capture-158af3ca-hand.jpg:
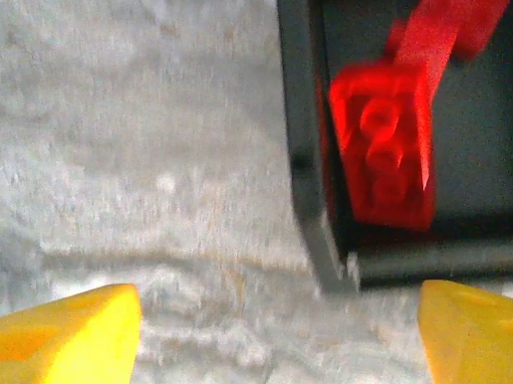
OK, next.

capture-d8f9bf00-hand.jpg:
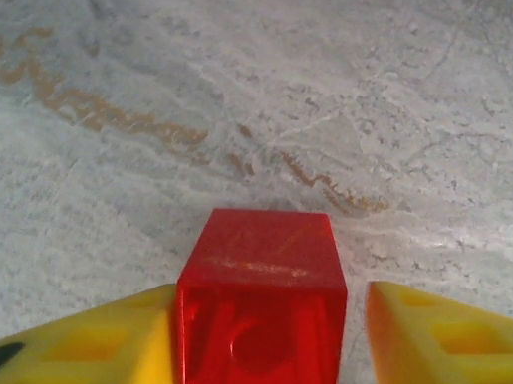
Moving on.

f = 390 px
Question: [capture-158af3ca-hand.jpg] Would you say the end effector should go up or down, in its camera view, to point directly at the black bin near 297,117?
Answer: up

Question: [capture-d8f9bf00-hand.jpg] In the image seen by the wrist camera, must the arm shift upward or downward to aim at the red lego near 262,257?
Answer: up

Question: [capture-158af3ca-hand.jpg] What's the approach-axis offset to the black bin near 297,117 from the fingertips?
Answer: about 41 mm

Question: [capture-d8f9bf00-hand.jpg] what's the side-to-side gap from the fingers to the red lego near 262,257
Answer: left: 3 mm

